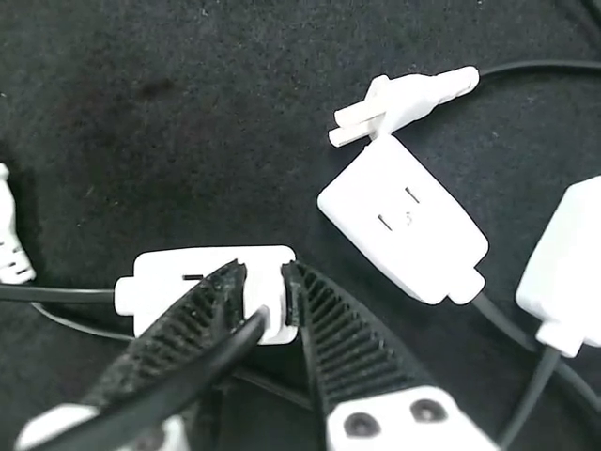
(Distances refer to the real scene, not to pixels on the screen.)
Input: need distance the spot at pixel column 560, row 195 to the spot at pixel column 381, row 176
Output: 7.0 centimeters
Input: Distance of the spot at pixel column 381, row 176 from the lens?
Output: 12.9 centimeters
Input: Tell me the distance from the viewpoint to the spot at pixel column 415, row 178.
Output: 12.9 centimeters
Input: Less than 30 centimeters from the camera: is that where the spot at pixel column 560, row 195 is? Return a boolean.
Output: True
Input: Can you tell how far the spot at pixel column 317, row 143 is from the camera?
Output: 14.9 centimeters
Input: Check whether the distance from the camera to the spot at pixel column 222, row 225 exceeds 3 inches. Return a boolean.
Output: True
